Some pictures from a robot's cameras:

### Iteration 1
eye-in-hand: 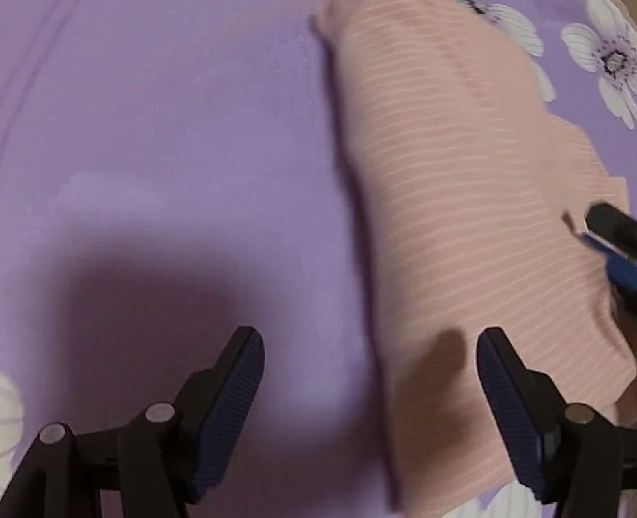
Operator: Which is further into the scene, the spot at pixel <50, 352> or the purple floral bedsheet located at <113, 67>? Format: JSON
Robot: {"answer": "purple floral bedsheet located at <113, 67>"}
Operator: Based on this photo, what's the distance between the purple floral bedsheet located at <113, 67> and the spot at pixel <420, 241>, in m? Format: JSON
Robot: {"answer_m": 0.157}
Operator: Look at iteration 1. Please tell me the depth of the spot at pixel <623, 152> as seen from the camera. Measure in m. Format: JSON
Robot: {"answer_m": 0.353}

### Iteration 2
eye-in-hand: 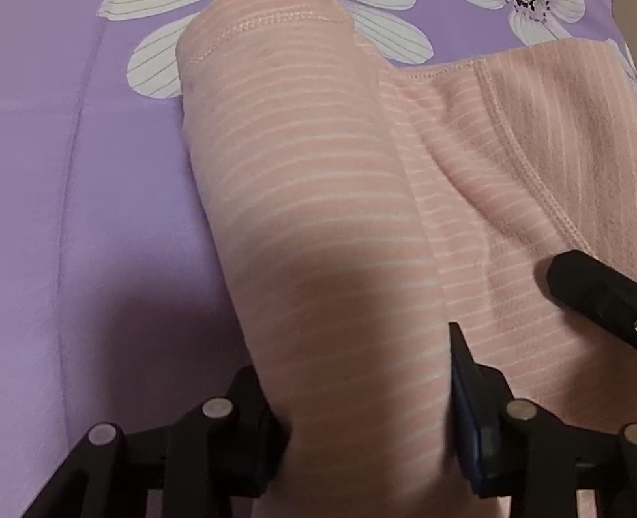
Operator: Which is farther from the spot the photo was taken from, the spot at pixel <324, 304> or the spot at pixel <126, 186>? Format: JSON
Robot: {"answer": "spot at pixel <126, 186>"}
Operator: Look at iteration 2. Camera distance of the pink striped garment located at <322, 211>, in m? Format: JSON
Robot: {"answer_m": 0.097}
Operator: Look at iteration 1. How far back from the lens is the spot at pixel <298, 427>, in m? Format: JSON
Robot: {"answer_m": 0.138}
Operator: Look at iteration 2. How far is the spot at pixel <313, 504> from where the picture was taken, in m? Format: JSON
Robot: {"answer_m": 0.082}
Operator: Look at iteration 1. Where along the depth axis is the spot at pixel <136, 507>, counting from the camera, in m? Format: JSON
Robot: {"answer_m": 0.054}
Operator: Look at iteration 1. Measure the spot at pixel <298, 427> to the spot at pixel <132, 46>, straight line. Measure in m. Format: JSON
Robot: {"answer_m": 0.184}
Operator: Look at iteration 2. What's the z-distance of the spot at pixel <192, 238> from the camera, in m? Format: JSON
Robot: {"answer_m": 0.149}
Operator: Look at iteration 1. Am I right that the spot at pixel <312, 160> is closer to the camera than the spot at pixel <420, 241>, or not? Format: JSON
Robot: {"answer": false}
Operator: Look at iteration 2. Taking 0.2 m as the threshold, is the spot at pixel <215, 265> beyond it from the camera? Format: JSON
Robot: {"answer": false}
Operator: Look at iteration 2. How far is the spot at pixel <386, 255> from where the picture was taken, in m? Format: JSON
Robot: {"answer_m": 0.098}
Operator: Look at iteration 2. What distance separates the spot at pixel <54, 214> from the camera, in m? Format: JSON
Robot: {"answer_m": 0.134}
